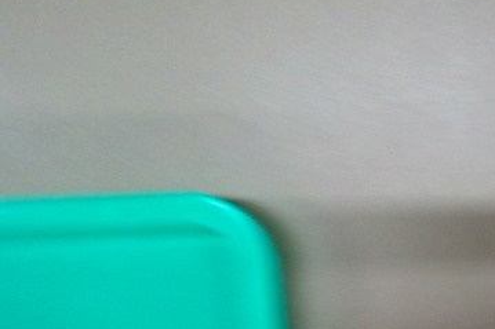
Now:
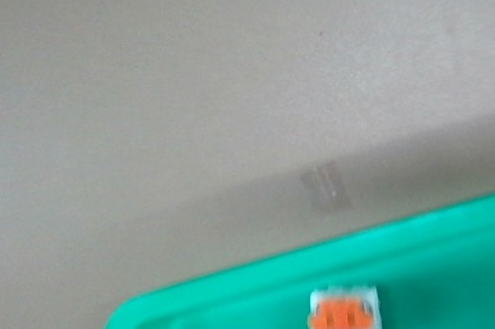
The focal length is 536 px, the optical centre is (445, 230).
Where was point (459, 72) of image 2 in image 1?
[97, 68]
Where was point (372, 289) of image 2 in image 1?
out of view
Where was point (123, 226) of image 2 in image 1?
out of view
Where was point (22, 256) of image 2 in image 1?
out of view
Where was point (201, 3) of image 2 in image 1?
out of view
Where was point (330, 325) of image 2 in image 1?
out of view
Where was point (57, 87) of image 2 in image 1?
out of view
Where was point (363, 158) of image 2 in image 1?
out of view
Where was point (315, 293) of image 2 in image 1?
out of view
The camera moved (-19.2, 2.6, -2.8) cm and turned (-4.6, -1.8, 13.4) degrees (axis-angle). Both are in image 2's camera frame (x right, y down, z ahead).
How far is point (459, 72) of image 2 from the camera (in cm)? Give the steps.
Same point in image 1: (97, 68)
Lens distortion: too large to triangulate
Depth ≈ 29.5 cm
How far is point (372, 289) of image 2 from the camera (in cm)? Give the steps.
Same point in image 1: out of view, so can't triangulate
Depth ≈ 31.2 cm
